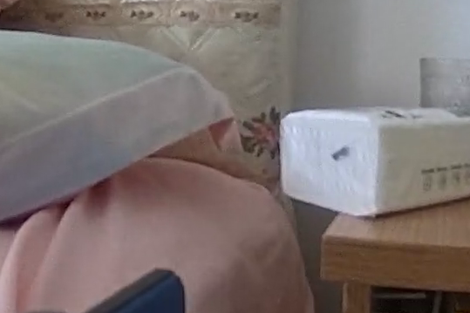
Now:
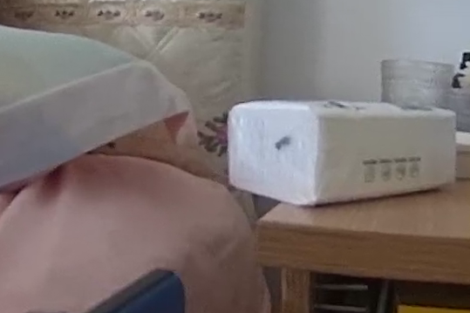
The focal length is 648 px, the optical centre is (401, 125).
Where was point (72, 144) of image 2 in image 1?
[122, 155]
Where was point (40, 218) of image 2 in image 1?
[93, 234]
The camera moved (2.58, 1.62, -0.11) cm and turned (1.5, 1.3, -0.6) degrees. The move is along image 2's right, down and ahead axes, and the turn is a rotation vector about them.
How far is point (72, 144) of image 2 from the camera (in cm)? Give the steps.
Match in image 1: (122, 155)
Lens distortion: too large to triangulate
Estimated depth ≈ 39.3 cm
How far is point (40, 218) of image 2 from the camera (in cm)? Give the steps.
Match in image 1: (93, 234)
Lens distortion: too large to triangulate
Estimated depth ≈ 33.2 cm
